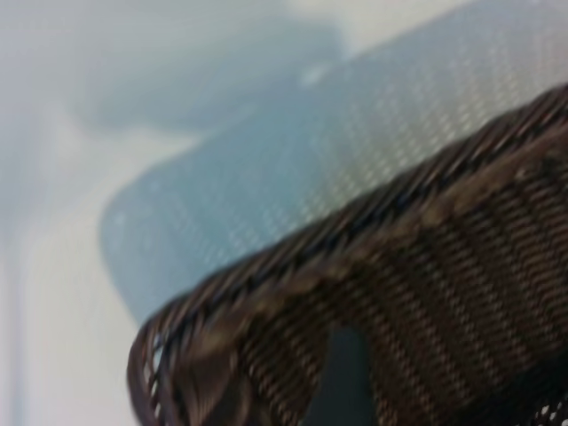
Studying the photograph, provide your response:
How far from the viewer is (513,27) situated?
0.318m

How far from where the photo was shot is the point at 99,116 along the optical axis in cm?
27.4

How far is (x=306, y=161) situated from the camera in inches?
11.44

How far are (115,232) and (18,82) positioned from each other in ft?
0.339

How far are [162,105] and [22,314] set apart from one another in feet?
0.471

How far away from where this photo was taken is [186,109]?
28.2cm

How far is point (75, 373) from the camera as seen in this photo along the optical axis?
0.861ft

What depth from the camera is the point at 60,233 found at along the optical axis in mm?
266

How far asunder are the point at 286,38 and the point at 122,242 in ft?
0.532

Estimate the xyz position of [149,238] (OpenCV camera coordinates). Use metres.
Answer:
(-0.083, 0.022, 0.272)

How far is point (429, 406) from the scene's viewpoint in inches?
11.18

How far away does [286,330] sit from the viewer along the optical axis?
0.273 meters

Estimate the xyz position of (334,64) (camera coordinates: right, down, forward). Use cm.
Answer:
(2.9, -8.9, 29.9)

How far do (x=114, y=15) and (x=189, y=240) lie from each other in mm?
143

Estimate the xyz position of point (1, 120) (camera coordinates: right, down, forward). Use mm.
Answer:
(-165, -46, 264)

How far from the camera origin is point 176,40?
0.284 meters

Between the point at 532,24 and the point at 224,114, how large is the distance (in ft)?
0.726

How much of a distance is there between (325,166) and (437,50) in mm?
111
